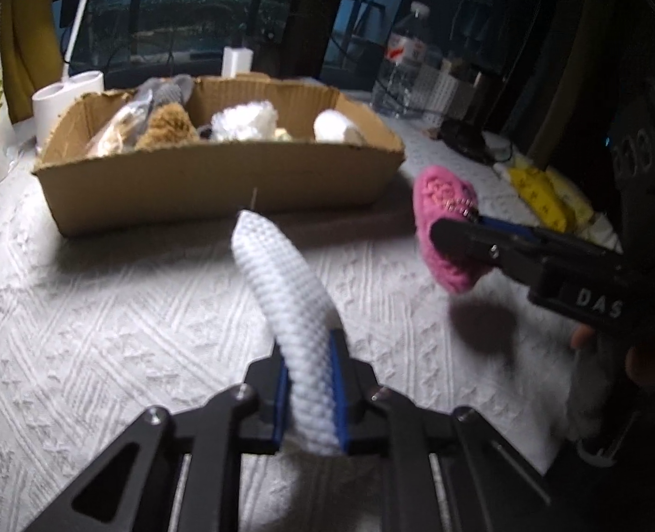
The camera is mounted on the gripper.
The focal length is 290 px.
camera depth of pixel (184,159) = 13.5cm
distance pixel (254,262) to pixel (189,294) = 6.0cm
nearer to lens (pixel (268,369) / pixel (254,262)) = Pixel (268,369)
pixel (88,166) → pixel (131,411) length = 12.9cm
